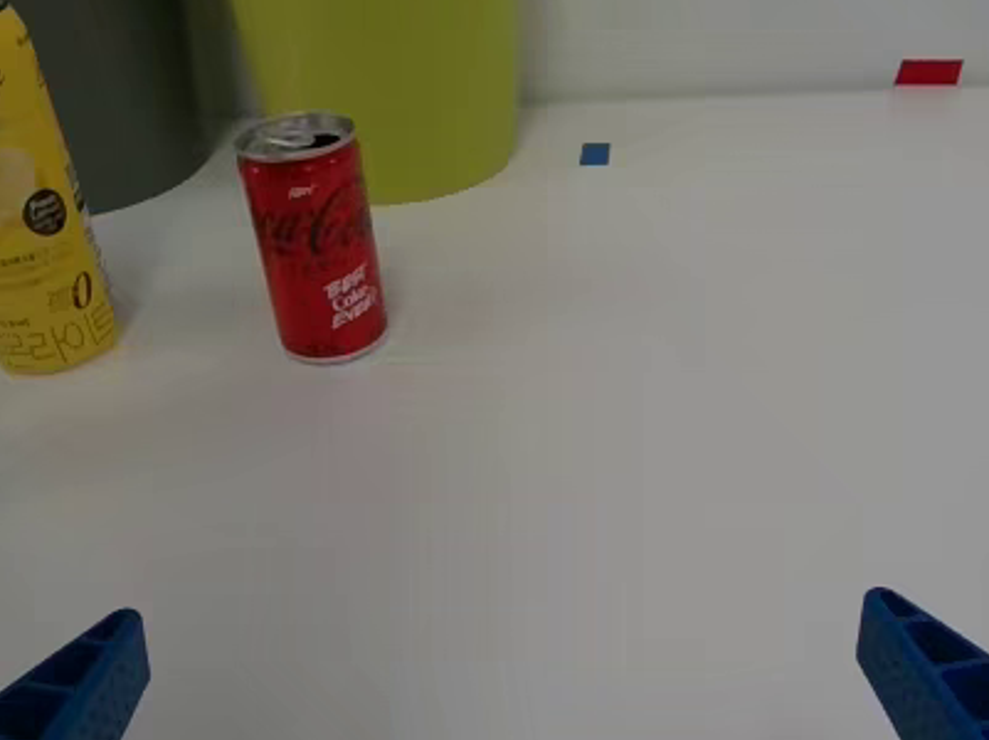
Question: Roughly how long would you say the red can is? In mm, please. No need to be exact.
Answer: Roughly 112 mm at its longest.

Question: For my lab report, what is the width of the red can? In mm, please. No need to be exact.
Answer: Close to 50 mm.

